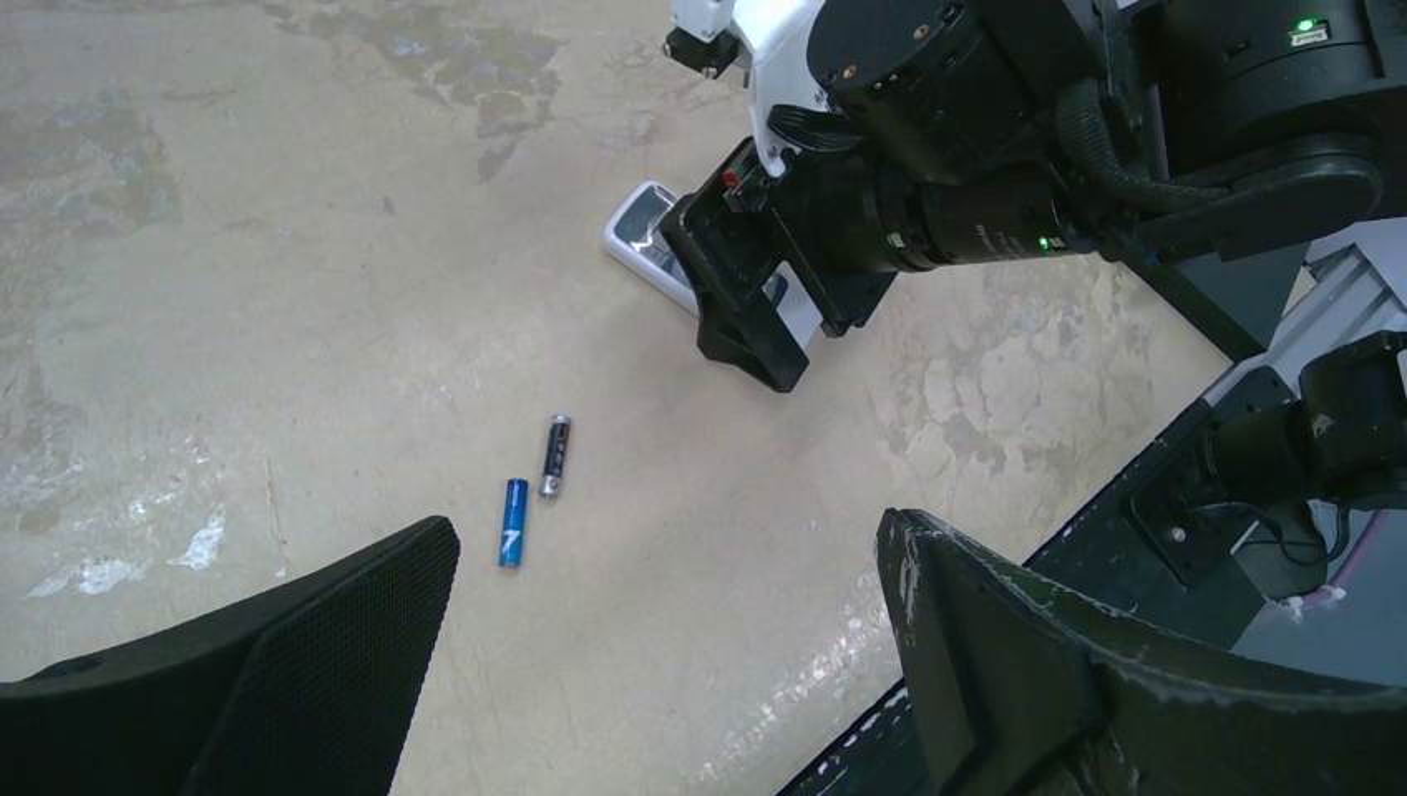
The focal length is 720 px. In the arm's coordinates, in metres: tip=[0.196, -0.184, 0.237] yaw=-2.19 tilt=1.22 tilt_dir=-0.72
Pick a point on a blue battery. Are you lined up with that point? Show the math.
Blue battery: pixel (515, 504)
Where the gripper would land if it went straight down: (575, 610)
Error right in the picture ≈ -0.033 m
Error up in the picture ≈ 0.049 m
Picture right, in the arm's axes = (cos(yaw), sin(yaw)) = (cos(-2.19), sin(-2.19)) = (-0.580, -0.814)
Picture up, in the arm's axes = (-sin(yaw), cos(yaw)) = (0.814, -0.580)
Move = error right × picture right + error up × picture up = -0.033 × (-0.580, -0.814) + 0.049 × (0.814, -0.580) = (0.059, -0.002) m
Goal = tip + move = (0.196, -0.184) + (0.059, -0.002) = (0.255, -0.186) m
Length of the move = √(0.059² + (-0.002)²) = 0.059 m
Lined up (within 0.02 m)? 0.059 ≥ 0.02, so no
